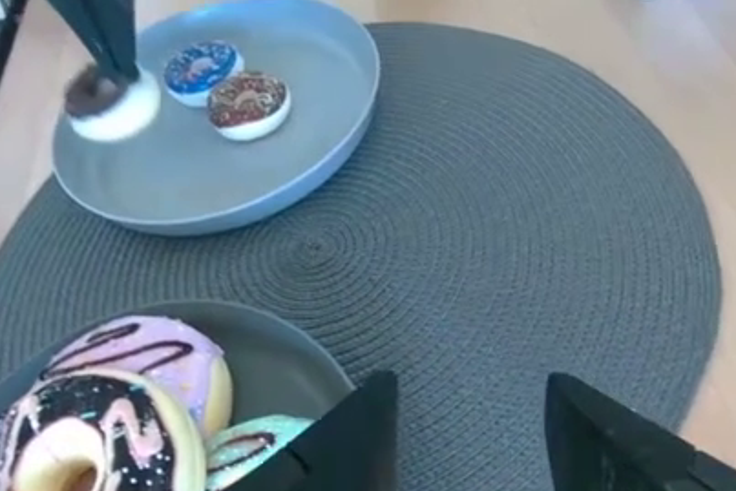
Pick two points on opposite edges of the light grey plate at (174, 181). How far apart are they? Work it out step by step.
Actual size ≈ 18.8 cm
Edges: (54, 172), (378, 64)
Size in pixels = √((378 − 54)² + (172 − 64)²) = 342 px
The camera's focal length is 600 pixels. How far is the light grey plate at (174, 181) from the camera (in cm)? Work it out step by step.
Depth = focal length × actual size ÷ size in pixels = 600 × 18.8 ÷ 342 = 33.0 cm
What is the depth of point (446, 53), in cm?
36.3
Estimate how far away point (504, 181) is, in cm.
30.2
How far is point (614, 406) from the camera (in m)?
0.09
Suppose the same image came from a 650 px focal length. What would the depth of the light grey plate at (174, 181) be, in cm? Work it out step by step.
Depth = focal length × actual size ÷ size in pixels = 650 × 18.8 ÷ 342 = 35.7 cm
